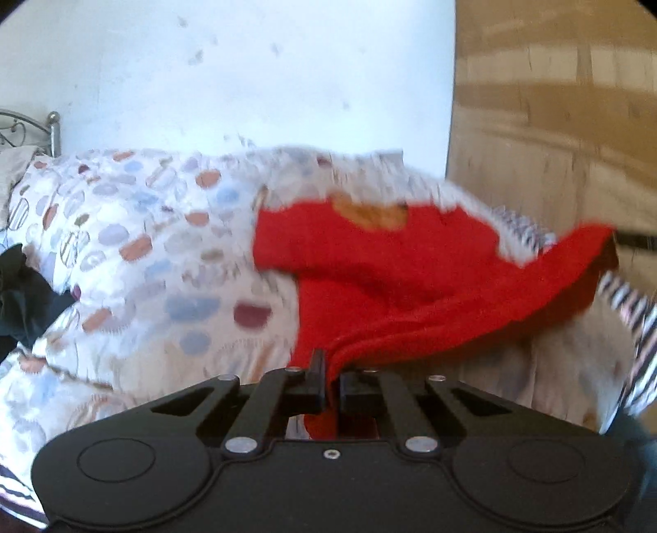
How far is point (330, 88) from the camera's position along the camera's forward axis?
1322mm

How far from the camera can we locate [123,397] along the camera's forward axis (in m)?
0.227

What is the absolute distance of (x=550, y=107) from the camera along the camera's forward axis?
0.775 metres

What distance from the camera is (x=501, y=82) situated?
1002 mm

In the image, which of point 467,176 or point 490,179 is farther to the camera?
point 467,176

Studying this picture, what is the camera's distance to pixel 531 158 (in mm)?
951

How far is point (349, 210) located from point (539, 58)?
3.519 ft

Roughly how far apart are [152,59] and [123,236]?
1.357m

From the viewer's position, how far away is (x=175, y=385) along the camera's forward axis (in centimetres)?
24.3

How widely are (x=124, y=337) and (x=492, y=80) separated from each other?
1.602m

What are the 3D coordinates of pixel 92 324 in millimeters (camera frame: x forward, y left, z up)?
(303, 307, -52)

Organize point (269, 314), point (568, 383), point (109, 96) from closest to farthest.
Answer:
1. point (568, 383)
2. point (269, 314)
3. point (109, 96)

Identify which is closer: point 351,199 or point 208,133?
point 351,199

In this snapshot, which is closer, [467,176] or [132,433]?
[132,433]

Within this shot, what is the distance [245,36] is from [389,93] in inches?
31.94

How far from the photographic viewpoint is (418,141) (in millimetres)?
1520

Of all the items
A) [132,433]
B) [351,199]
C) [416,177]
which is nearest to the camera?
[132,433]

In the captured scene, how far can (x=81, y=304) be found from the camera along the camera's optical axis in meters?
0.336

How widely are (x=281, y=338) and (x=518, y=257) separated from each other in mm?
459

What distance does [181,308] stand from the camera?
32.4cm

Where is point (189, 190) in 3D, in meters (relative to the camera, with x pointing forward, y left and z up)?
(0.596, 0.310, 0.202)

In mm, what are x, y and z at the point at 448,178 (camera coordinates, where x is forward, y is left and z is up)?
(1596, -663, 603)

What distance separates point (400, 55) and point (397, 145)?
0.525m
